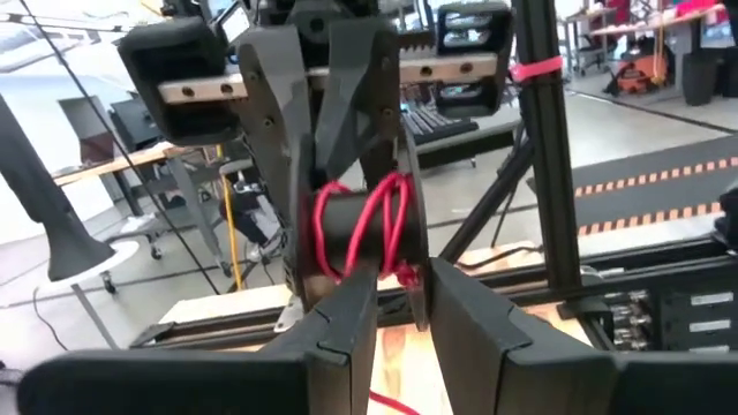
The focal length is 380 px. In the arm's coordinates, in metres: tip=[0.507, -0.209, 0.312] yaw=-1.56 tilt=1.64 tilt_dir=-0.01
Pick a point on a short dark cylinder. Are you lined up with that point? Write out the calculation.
Short dark cylinder: pixel (374, 240)
Spot straight below the gripper: (406, 276)
Offset right in the picture ≈ -0.007 m
Offset up in the picture ≈ 0.006 m
Picture right, in the arm's axes = (cos(yaw), sin(yaw)) = (cos(-1.56), sin(-1.56)) = (0.011, -1.000)
Picture up, in the arm's axes = (-sin(yaw), cos(yaw)) = (1.000, 0.011)
Move = offset right * picture right + offset up * picture up = -0.007 * (0.011, -1.000) + 0.006 * (1.000, 0.011) = (0.006, 0.007) m
Goal = tip + move = (0.507, -0.209) + (0.006, 0.007) = (0.513, -0.202) m
Distance to move = sqrt(0.006^2 + 0.007^2) = 0.009 m
Lined up (within 0.02 m)? 0.009 < 0.02, so yes
